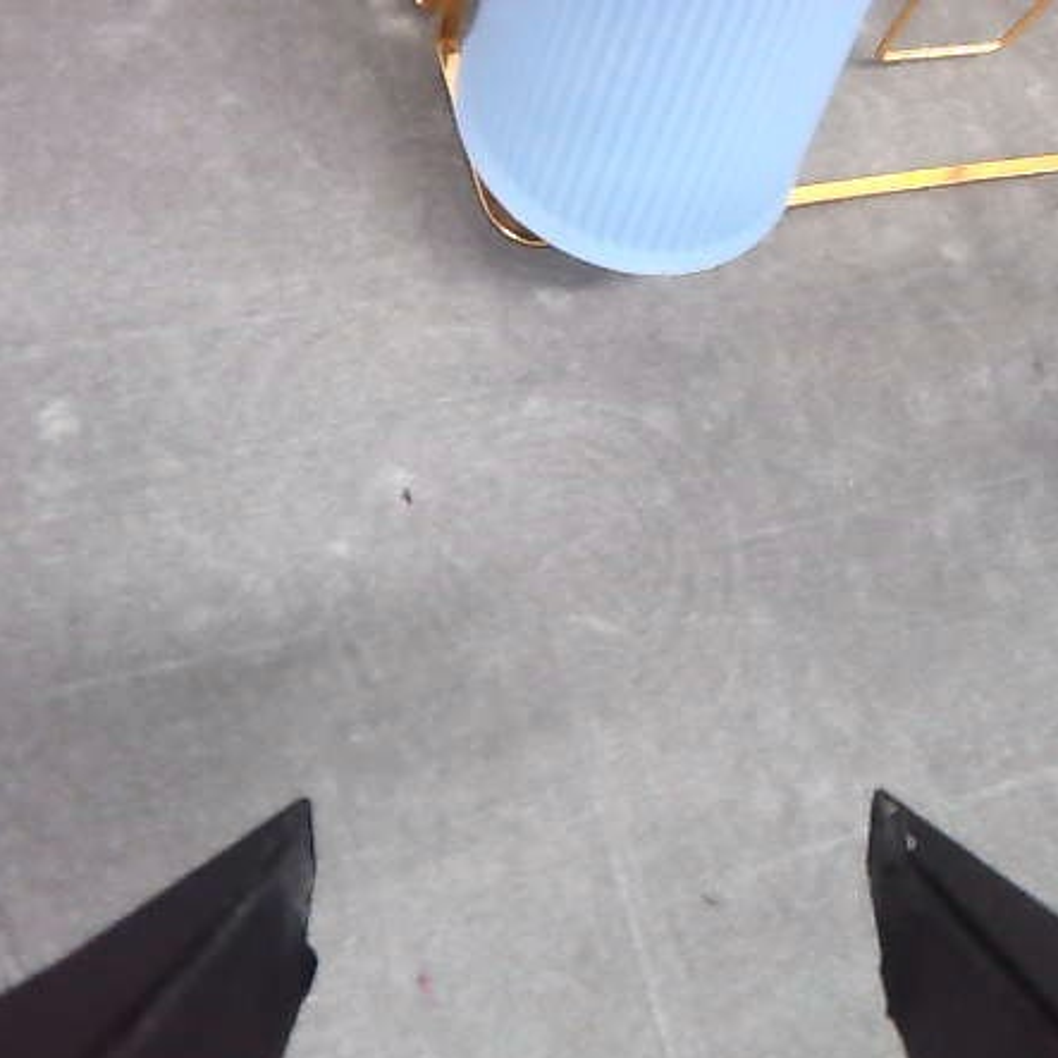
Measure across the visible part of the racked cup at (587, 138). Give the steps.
True span ≈ 7.8 cm
Edge pixels: (462, 138), (810, 138)
Span in pixels = 810 - 462 = 348 px
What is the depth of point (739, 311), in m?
0.308
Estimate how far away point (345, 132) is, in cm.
29.1
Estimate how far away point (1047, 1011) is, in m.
0.085
